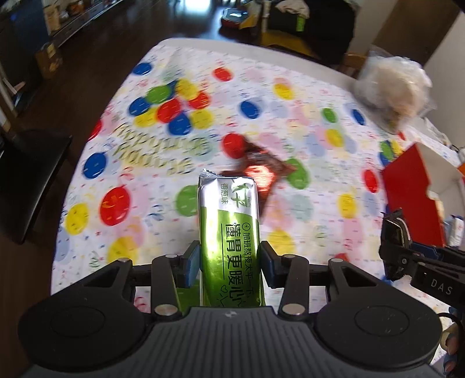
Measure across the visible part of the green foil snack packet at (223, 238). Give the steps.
Real size ≈ 4.0 cm
Opposite edges: (200, 240), (259, 237)
Size in the image = √((259 − 200)² + (240 − 237)²) = 59 px
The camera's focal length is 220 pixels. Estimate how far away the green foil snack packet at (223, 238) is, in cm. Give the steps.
Distance from the camera = focal length × real size ÷ size in the image = 220 × 4.0 ÷ 59 = 14.9 cm
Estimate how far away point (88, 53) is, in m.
1.454
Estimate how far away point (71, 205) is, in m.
0.237
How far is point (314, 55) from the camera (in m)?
1.588
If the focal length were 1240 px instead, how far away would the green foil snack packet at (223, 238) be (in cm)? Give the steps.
Distance from the camera = focal length × real size ÷ size in the image = 1240 × 4.0 ÷ 59 = 84.1 cm
